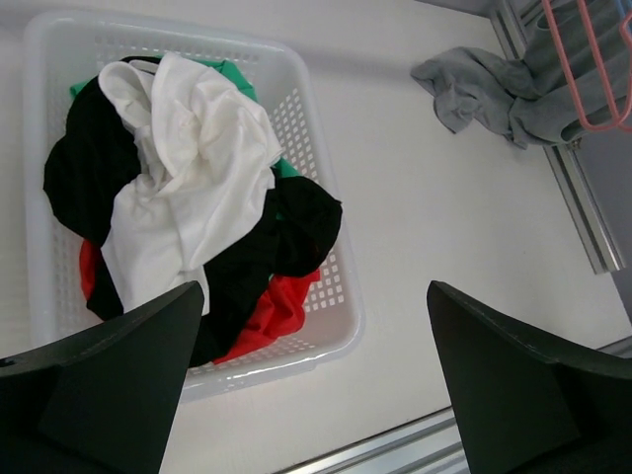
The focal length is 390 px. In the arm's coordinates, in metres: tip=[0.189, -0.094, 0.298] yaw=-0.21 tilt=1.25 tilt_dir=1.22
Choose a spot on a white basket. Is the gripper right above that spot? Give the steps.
White basket: pixel (71, 44)
Going straight down, the gripper lands at: (226, 334)
Gap right in the picture ≈ -0.163 m
Gap up in the picture ≈ 0.259 m
Picture right, in the arm's axes = (cos(yaw), sin(yaw)) = (cos(-0.21), sin(-0.21)) = (0.978, -0.208)
Picture up, in the arm's axes = (-sin(yaw), cos(yaw)) = (0.208, 0.978)
Move = gap right × picture right + gap up × picture up = -0.163 × (0.978, -0.208) + 0.259 × (0.208, 0.978) = (-0.106, 0.287) m
Target = tip + move = (0.189, -0.094) + (-0.106, 0.287) = (0.083, 0.193) m
Length of the move = √((-0.106)² + 0.287²) = 0.306 m
Lined up (within 0.02 m)? 0.306 ≥ 0.02, so no
